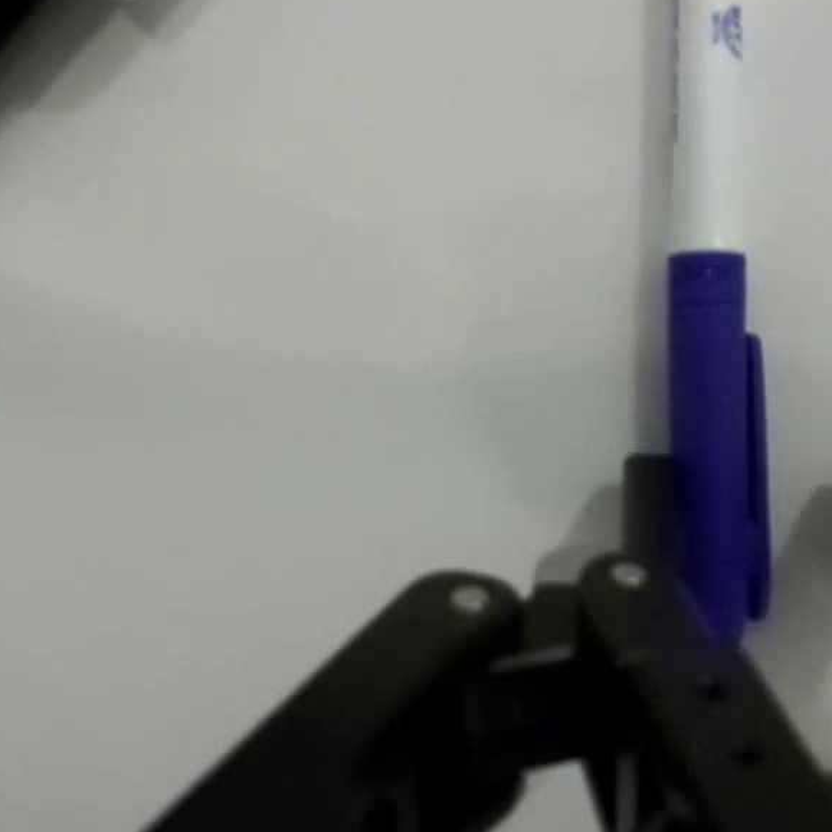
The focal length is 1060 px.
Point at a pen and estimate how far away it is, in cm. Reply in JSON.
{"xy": [714, 351], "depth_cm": 15.6}
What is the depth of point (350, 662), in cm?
10.8
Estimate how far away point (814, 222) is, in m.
0.17
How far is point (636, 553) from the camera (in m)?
0.14
